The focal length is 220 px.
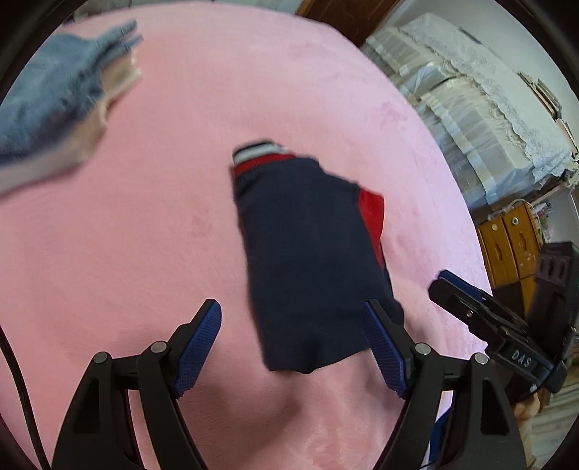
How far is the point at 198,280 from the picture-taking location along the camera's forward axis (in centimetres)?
18.8

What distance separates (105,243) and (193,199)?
0.105 meters

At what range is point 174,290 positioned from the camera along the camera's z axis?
0.176 meters

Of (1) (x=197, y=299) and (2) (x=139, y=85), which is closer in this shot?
(1) (x=197, y=299)

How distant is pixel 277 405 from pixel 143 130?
364 millimetres

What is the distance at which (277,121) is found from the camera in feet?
1.006

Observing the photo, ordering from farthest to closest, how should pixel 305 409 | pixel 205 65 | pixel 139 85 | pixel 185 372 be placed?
1. pixel 205 65
2. pixel 139 85
3. pixel 305 409
4. pixel 185 372

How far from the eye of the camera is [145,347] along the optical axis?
0.149m

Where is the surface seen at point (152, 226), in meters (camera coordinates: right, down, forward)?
(-0.132, -0.018, 0.188)

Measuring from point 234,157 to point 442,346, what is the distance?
1.394ft

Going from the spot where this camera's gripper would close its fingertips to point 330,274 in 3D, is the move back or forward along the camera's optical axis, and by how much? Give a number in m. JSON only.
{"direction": "forward", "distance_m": 0.070}

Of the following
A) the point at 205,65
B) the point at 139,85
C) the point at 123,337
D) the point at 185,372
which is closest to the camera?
the point at 185,372

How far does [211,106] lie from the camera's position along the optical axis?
0.275 meters

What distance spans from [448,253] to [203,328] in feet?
1.474

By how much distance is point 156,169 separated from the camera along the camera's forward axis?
8.28 inches

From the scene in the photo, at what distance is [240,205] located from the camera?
0.738 ft

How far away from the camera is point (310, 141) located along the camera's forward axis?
31.6 cm

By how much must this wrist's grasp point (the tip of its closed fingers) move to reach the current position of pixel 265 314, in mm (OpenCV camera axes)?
(-21, 28, 65)

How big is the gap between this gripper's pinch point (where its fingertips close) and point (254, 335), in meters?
0.082

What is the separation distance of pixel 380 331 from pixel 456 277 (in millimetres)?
174

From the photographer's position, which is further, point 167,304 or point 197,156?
point 197,156

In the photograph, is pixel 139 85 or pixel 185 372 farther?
pixel 139 85

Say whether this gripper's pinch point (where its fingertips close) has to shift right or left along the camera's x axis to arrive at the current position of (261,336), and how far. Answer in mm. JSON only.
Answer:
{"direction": "left", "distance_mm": 25}

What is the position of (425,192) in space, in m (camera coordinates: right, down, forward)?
(0.284, -0.109, 0.390)

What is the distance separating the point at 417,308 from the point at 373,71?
0.868 metres

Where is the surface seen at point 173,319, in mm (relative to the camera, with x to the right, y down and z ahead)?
(-100, 65, 167)

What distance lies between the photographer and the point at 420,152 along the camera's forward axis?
1.508 ft
